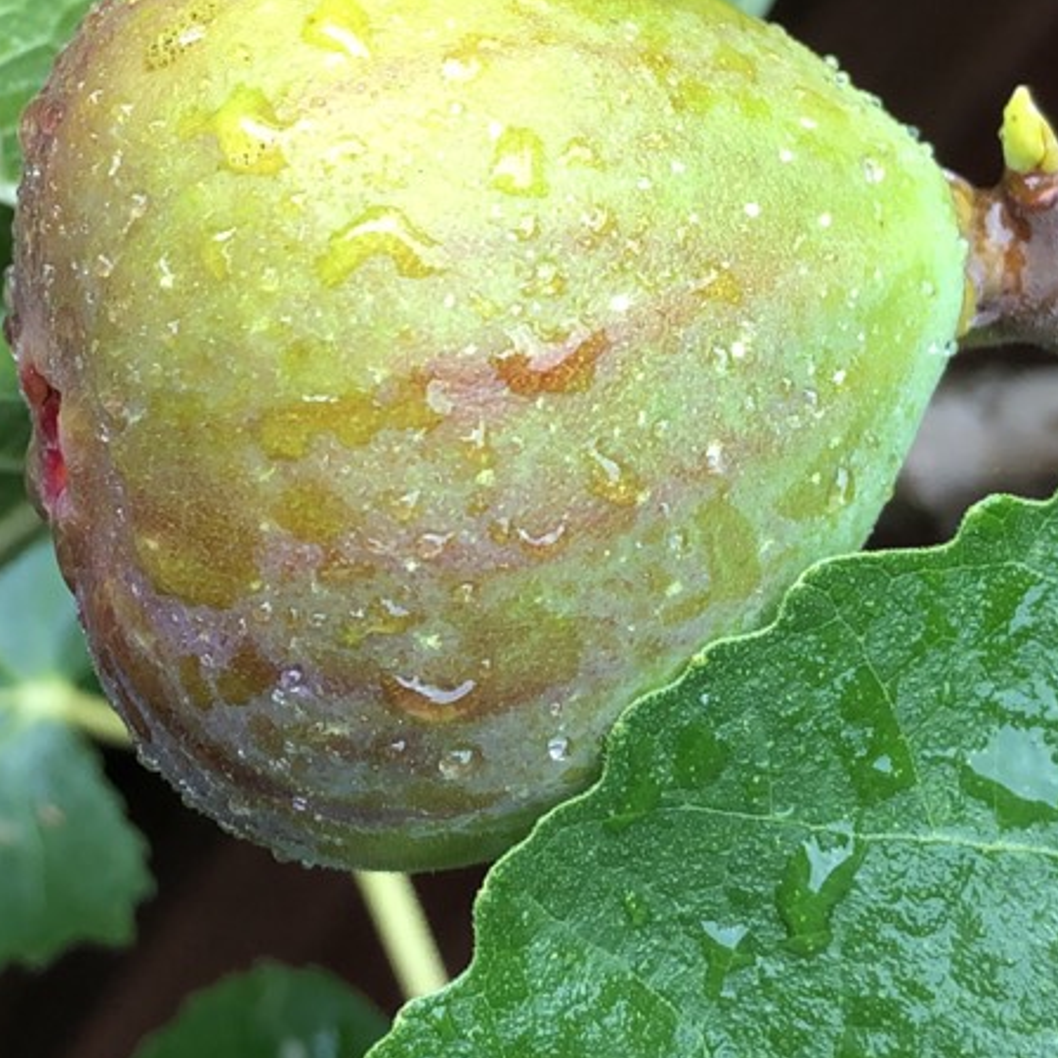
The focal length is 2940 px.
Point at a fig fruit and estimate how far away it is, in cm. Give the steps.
Location: (449, 355)
Edge pixels: (145, 752), (712, 1)
Span in pixels = sqrt((712 - 145)^2 + (752 - 1)^2) = 941 px
Physical span: about 4.6 cm
Depth = focal length * physical span / span in pixels = 2940 * 4.6 / 941 = 14.4 cm
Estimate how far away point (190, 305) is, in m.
0.143
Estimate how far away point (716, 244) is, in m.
0.144
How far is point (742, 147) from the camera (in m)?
0.147
